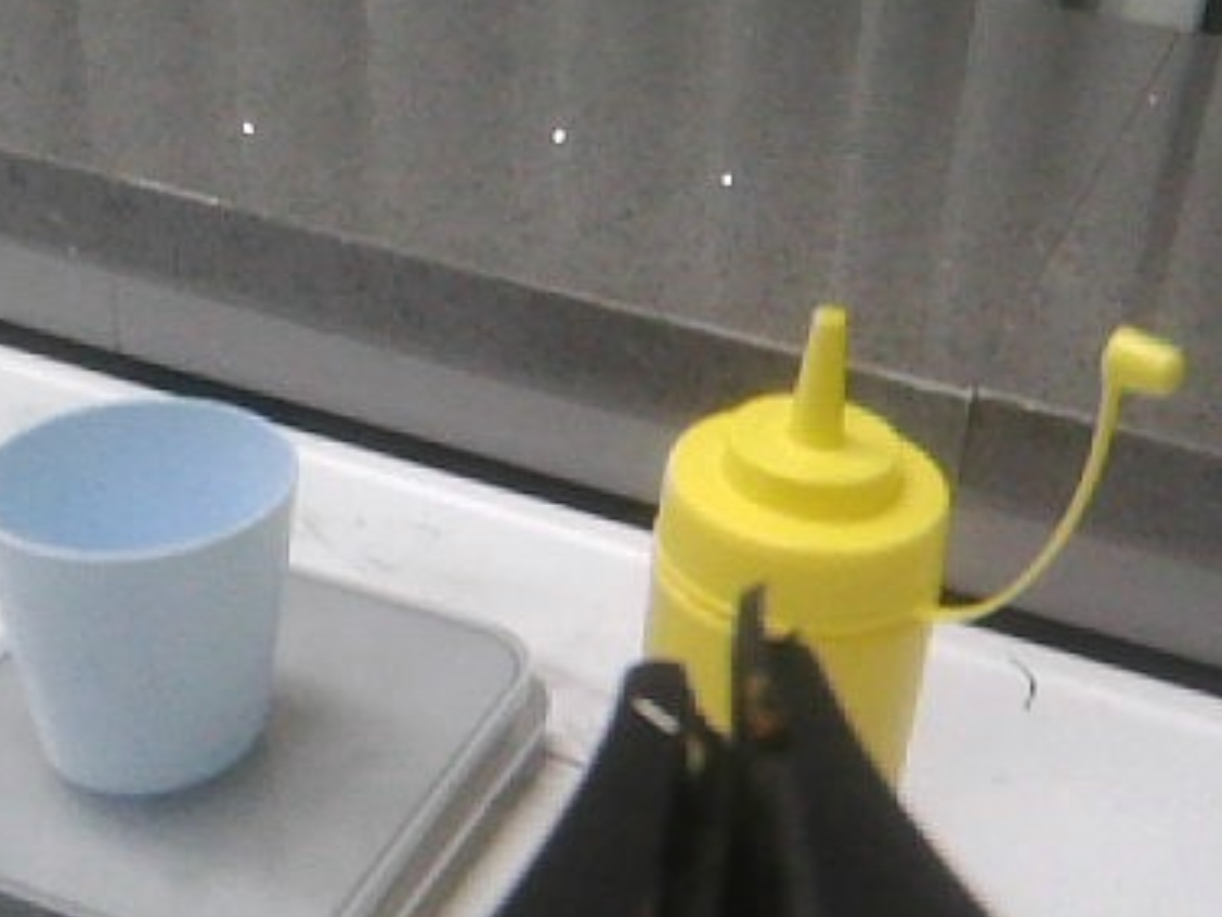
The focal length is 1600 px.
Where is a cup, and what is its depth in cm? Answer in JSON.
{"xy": [138, 590], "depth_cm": 36.5}
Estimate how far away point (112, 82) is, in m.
0.74
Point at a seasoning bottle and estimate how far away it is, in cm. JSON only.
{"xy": [807, 541], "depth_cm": 32.1}
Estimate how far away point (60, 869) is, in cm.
38.6
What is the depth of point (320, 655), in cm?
46.5
